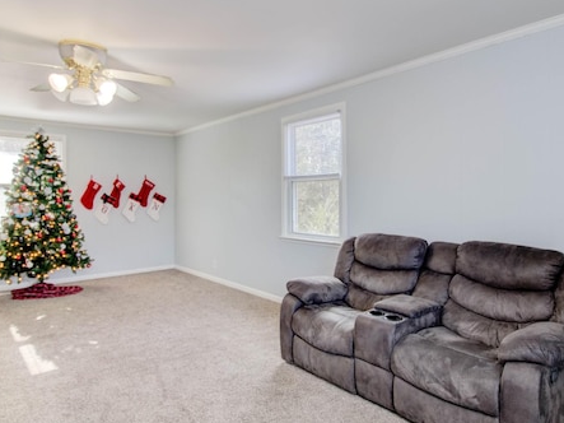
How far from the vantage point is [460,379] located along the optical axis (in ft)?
6.89

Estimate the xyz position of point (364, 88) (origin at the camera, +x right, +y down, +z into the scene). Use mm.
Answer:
(812, -1202, 3969)

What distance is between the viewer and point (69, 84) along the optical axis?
3.11 metres

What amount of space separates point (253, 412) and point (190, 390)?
1.80 ft

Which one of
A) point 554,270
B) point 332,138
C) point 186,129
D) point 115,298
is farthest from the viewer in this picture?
point 186,129

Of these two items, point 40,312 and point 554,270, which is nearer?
point 554,270

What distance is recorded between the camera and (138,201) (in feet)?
23.3

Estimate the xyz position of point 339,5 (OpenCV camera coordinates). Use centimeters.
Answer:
(36, -127, 250)

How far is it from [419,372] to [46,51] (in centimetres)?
353

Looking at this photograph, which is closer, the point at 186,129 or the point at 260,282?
the point at 260,282

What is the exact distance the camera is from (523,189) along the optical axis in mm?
2844

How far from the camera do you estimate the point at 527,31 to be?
277cm

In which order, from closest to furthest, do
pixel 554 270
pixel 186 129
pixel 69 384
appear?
1. pixel 554 270
2. pixel 69 384
3. pixel 186 129

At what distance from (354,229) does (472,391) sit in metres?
2.22

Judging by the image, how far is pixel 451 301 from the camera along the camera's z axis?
2836mm

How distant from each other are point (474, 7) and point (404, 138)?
129 centimetres

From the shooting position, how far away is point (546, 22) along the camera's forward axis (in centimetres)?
266

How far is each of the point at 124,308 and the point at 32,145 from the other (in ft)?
8.56

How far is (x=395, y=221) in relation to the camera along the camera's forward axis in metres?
3.73

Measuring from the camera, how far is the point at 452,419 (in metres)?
2.15

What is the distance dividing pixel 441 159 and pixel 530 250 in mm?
1077

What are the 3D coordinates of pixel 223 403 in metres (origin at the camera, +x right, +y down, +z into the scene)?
(-0.37, 1.22, 2.69)

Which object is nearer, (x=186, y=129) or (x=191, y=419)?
(x=191, y=419)
